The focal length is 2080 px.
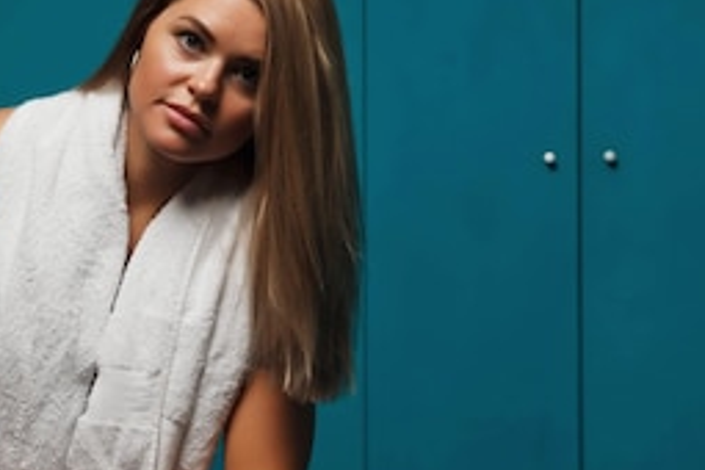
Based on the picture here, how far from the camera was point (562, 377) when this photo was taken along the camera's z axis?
3047 millimetres

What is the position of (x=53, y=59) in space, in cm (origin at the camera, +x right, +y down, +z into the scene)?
(-44, -26, 307)

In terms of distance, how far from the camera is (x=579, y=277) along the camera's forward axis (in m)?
3.07

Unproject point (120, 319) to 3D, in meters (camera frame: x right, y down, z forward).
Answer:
(-0.21, 0.08, 1.87)

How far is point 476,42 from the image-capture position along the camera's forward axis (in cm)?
308

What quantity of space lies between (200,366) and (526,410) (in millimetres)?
1255

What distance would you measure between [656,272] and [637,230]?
0.22 feet

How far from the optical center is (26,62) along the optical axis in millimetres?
3061

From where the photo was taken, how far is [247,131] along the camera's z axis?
1.86 metres

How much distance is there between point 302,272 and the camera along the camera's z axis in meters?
1.84

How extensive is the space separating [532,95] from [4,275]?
4.51 ft

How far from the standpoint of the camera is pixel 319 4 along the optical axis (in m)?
1.84

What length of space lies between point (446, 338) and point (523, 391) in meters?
0.14

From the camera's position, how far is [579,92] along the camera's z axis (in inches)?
121

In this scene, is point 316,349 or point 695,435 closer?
point 316,349

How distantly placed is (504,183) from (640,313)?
0.28 meters

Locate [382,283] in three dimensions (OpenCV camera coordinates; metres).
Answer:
(0.04, 0.07, 3.06)

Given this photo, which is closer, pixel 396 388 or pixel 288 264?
pixel 288 264

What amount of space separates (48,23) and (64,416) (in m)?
1.31

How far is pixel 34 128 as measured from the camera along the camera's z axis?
6.38 ft

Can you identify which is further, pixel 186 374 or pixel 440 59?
pixel 440 59
